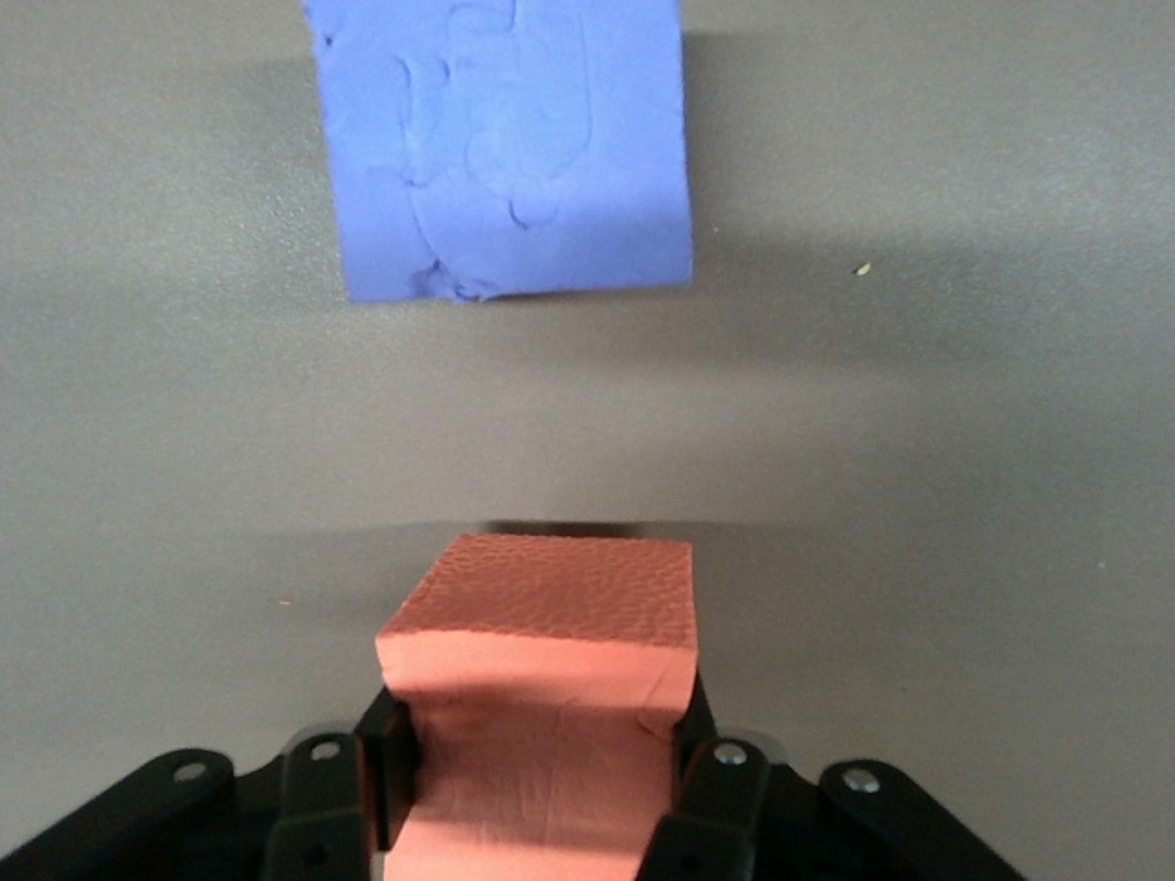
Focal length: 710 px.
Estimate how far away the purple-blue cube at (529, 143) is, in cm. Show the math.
Real span ≈ 6.0 cm
Opposite edges: (328, 154), (685, 135)
Apparent span = √((685 - 328)² + (154 - 135)²) = 358 px
Depth = focal length × real span / apparent span = 710 × 6.0 / 358 = 11.9 cm
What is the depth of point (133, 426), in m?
0.191
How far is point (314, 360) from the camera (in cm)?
18.6
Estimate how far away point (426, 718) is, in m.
0.135
